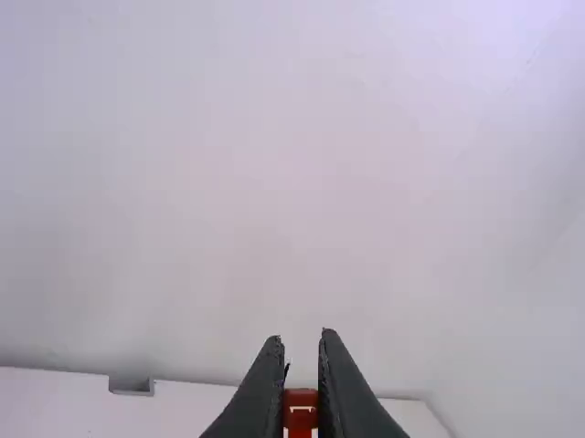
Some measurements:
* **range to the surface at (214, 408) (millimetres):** 572
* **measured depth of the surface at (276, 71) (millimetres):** 432
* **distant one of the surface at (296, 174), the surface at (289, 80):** surface at (296, 174)
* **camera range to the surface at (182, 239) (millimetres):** 484
